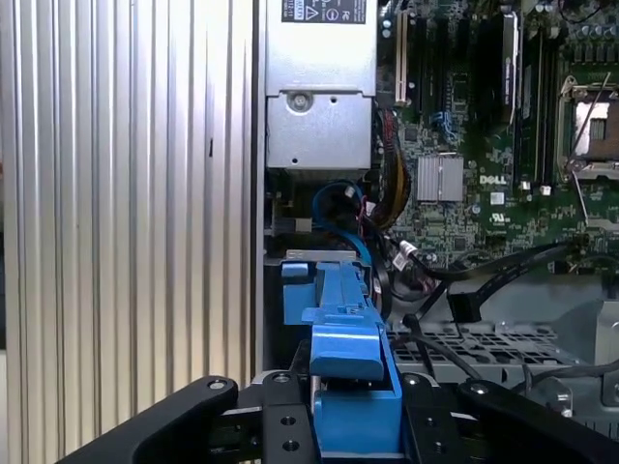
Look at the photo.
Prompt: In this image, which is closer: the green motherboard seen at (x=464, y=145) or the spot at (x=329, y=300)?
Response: That would be the spot at (x=329, y=300).

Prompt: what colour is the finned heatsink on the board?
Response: The finned heatsink is silver-grey.

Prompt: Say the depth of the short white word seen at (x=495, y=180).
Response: Depth: 370 mm.

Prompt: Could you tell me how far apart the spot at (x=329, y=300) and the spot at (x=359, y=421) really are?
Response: Just about 64 mm.

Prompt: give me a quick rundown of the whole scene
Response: An opened Dell computer sits on the right, with its green circuit board, a metal power supply box and loose cables exposed. A ribbed silvery metal surface fills the left side. Black gripper fingers reach in from the bottom around a bright blue plastic part.

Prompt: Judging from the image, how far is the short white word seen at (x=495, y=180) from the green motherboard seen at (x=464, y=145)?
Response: It comes to 45 mm.

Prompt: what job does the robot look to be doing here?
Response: Computer disassembly or servicing

